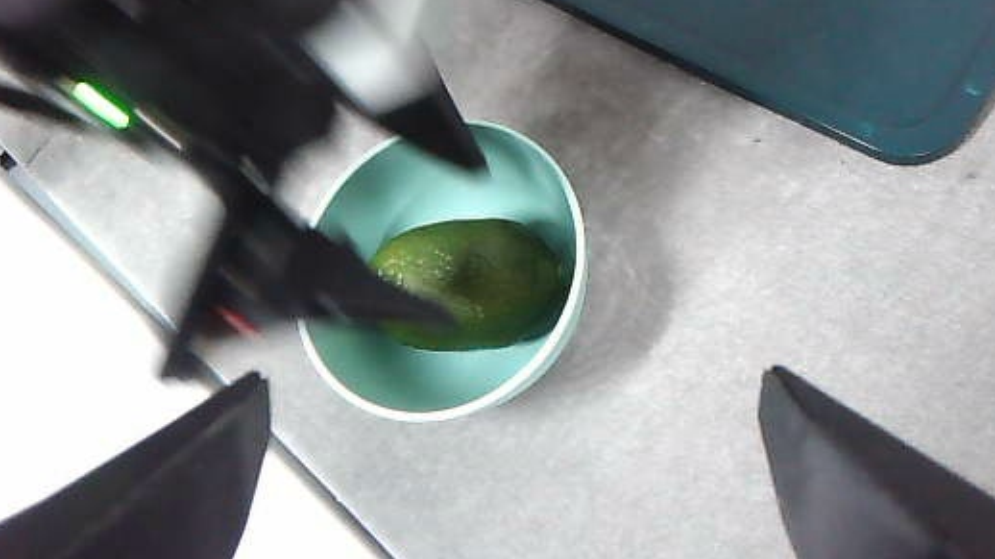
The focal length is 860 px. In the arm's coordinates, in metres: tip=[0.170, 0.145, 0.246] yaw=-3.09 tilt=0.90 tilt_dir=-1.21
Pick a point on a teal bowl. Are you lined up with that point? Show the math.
Teal bowl: at (398, 191)
Where the gripper would land if lowered straight down: (736, 539)
Error right in the image ≈ -0.124 m
Error up in the image ≈ 0.140 m
Image right, in the arm's axes = (cos(yaw), sin(yaw)) = (cos(-3.09), sin(-3.09)) = (-0.999, -0.052)
Image up, in the arm's axes = (-sin(yaw), cos(yaw)) = (0.052, -0.999)
Move = error right · image right + error up · image up = -0.124 · (-0.999, -0.052) + 0.140 · (0.052, -0.999) = (0.131, -0.133) m
New position = tip + move = (0.170, 0.145) + (0.131, -0.133) = (0.301, 0.012) m
Length of the move = √(0.131² + (-0.133)²) = 0.187 m
Lined up (within 0.02 m)? 0.187 ≥ 0.02, so no
